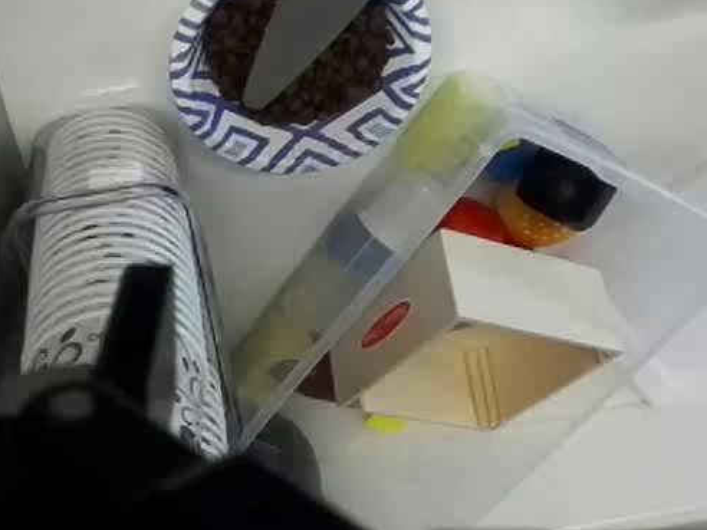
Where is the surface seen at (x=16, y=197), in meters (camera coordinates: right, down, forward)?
(-0.201, -0.040, 0.611)

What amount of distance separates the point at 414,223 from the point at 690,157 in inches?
8.00

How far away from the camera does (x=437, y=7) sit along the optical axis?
62.2 centimetres

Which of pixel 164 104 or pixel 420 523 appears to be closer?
pixel 164 104

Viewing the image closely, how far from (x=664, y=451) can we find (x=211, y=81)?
21.40 inches

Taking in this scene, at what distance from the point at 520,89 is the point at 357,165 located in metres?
0.115

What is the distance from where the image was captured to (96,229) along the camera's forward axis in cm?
53.5

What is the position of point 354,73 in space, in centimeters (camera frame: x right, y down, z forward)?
(0.0, -11.6, 63.3)

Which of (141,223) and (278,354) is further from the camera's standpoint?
(278,354)

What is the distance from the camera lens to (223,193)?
690 millimetres

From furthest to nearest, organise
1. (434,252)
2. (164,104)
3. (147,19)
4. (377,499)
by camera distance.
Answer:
1. (377,499)
2. (434,252)
3. (164,104)
4. (147,19)

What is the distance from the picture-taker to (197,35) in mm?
600

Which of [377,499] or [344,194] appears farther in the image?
[377,499]

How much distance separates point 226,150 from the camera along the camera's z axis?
64.8cm

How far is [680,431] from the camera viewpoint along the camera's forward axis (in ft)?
3.040

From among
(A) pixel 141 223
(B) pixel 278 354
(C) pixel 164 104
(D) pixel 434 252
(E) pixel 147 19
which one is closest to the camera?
(A) pixel 141 223

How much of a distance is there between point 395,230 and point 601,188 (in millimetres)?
138

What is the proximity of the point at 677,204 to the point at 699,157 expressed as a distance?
3.5 centimetres

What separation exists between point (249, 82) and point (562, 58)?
196 millimetres

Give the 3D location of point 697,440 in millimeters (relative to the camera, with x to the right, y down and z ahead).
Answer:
(288, 146, 938)

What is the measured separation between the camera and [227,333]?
2.540 feet

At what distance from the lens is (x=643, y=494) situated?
97.7 centimetres

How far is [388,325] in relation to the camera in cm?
70.5
